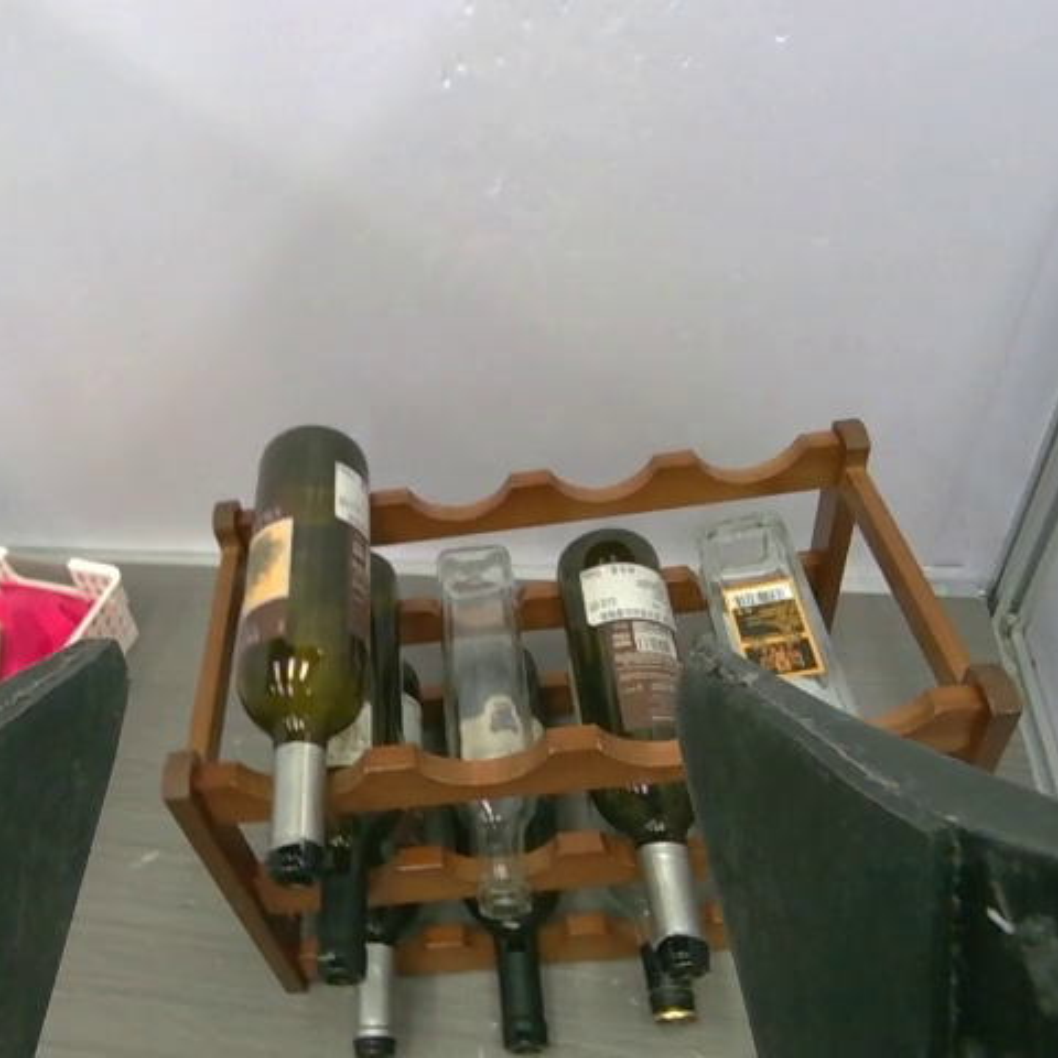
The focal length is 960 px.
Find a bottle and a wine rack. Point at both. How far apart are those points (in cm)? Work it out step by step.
Bottle: at (303, 633), depth ≈ 51.8 cm
Wine rack: at (957, 717), depth ≈ 46.5 cm
Offset across the image ≈ 32.9 cm
Depth offset = 51.8 - 46.5 = 5.3 cm
Straight-line distance = √(offset across the image² + depth offset²) = √(32.9² + 5.3²) = 33.3 cm
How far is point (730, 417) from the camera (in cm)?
78.8
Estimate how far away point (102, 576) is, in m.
0.901
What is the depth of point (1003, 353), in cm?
69.9
